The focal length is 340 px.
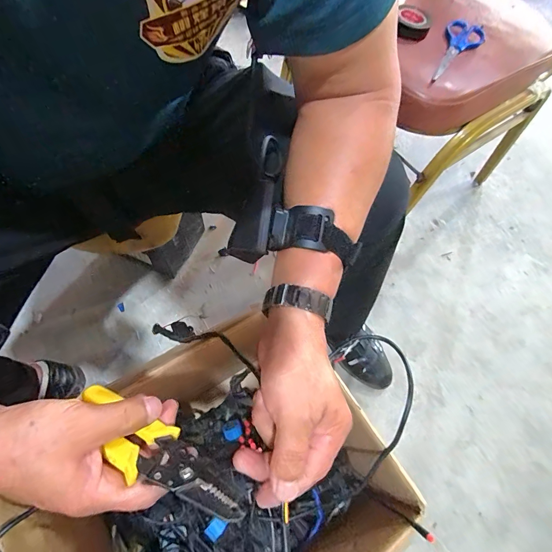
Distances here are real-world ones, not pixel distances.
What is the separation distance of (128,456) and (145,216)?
30.1 cm

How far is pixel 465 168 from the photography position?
3.302 feet

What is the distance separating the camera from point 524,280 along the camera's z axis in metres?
0.880

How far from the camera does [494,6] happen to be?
61.1cm

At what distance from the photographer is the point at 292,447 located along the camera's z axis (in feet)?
0.765

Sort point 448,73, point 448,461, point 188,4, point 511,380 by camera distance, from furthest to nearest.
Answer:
point 511,380 > point 448,461 > point 448,73 > point 188,4

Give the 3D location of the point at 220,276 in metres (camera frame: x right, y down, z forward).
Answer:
(-0.134, 0.001, 0.819)

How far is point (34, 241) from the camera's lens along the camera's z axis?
39.0 cm

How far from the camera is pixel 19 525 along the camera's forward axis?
1.219 ft

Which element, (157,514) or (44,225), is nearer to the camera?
(44,225)

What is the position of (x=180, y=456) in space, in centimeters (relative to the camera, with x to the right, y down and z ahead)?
(-7.5, 14.3, 26.9)

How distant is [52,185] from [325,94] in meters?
0.331

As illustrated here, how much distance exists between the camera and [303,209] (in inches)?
11.22

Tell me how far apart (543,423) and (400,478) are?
527 mm

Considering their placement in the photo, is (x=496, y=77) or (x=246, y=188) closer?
(x=246, y=188)

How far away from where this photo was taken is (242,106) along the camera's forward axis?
402 mm

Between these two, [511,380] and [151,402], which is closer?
[151,402]

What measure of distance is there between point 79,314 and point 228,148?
53.9cm

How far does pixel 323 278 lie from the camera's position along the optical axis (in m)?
0.274

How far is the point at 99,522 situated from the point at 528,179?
4.444 ft

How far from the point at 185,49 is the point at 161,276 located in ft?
2.090

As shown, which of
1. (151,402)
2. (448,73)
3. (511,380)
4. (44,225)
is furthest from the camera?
(511,380)

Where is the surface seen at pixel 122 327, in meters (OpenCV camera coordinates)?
(-0.338, 0.114, 0.750)
